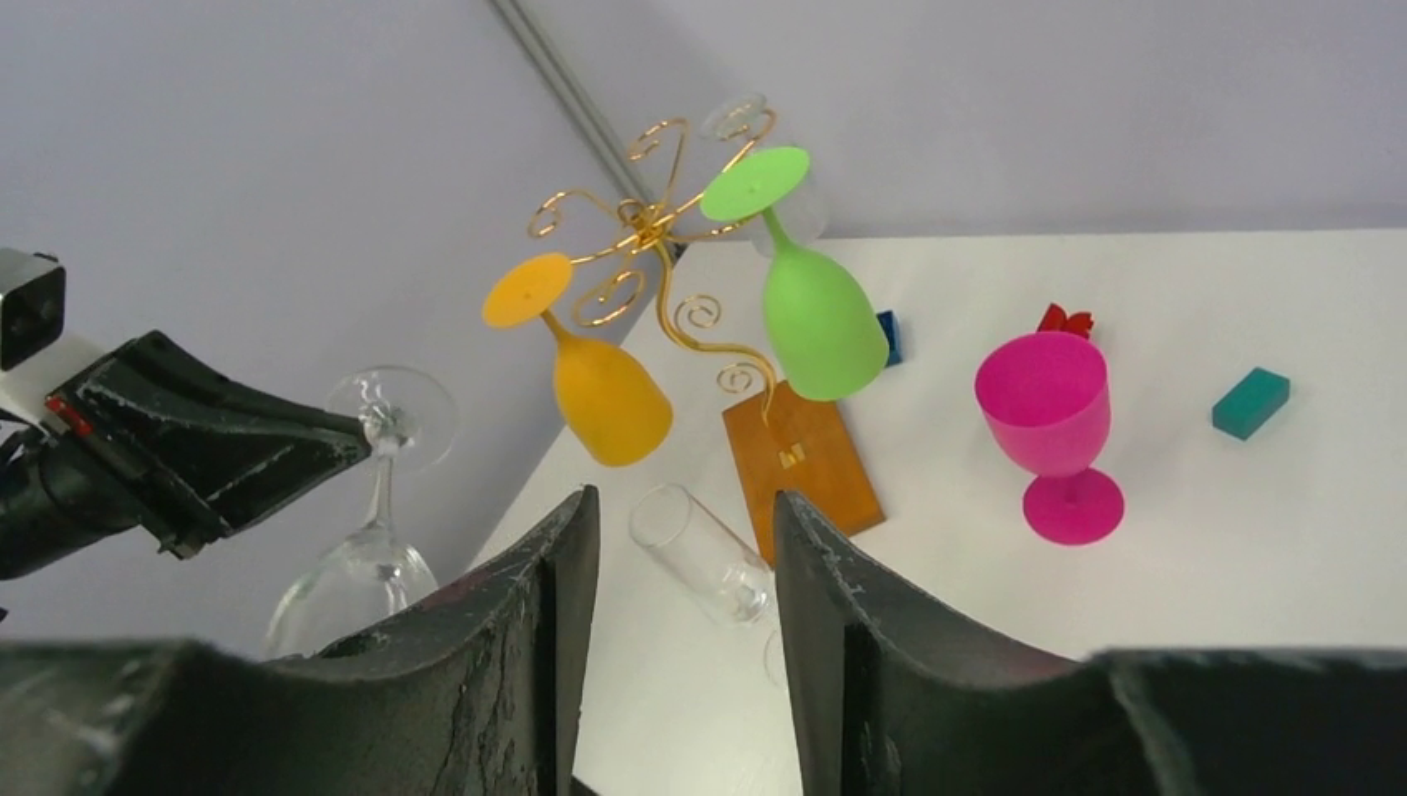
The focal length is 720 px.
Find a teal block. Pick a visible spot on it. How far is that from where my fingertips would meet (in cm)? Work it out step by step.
Where the fingertips would meet: at (685, 502), depth ≈ 14.9 cm
Teal block: at (1258, 397), depth ≈ 54.1 cm
Forward = object depth - fingertip depth = 54.1 - 14.9 = 39.2 cm
Right of the fingertips ≈ 42.7 cm
Down from the fingertips ≈ -2.5 cm
Distance = √(forward² + right² + down²) = √(39.2² + 42.7² + (-2.5)²) = 58.0 cm
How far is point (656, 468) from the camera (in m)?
0.846
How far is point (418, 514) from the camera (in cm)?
91.5
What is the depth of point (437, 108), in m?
0.862
